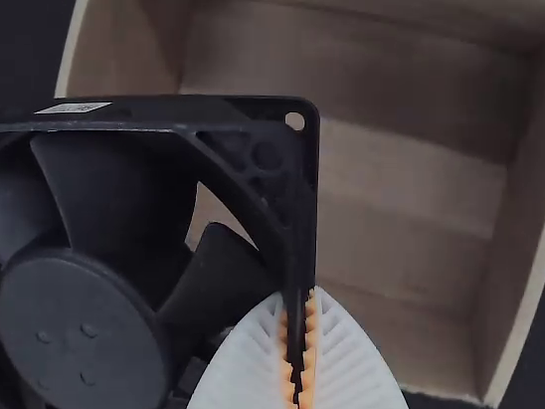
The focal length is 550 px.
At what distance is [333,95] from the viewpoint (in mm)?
249

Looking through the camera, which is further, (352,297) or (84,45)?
(352,297)

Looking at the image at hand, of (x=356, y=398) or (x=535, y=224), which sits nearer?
(x=356, y=398)

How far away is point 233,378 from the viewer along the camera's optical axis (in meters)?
0.113

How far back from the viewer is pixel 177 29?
0.259 m

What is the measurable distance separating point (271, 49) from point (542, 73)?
5.08 inches

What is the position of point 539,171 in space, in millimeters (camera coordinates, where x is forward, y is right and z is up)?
(169, 91, 12)

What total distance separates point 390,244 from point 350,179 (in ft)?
0.114

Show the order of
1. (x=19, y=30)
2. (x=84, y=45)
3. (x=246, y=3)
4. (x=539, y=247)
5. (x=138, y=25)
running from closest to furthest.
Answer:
(x=539, y=247) < (x=84, y=45) < (x=138, y=25) < (x=246, y=3) < (x=19, y=30)

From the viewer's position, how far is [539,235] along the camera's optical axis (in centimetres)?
14.9

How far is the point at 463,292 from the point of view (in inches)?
9.32

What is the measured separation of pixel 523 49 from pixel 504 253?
0.295ft

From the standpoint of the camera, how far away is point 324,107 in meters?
0.250

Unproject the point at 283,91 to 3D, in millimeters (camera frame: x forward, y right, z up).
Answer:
(256, 5, 54)

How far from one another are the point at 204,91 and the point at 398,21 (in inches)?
3.99

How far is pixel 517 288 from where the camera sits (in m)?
0.160

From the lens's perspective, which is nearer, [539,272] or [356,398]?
[356,398]

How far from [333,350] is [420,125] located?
147mm

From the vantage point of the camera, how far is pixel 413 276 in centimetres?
24.4

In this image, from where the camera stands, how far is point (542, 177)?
162 millimetres

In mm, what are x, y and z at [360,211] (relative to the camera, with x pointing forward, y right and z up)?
(249, 40, -3)

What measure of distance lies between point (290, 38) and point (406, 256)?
0.381 ft

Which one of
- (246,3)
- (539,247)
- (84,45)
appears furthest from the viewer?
(246,3)
